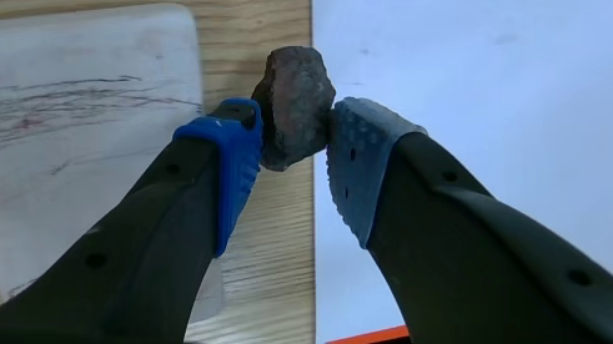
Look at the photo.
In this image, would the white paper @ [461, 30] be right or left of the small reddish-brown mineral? Right
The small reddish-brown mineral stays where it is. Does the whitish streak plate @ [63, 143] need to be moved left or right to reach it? Right
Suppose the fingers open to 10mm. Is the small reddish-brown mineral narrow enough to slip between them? No
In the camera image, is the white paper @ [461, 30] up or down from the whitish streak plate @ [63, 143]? Up
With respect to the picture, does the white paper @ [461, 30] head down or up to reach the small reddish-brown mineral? Down
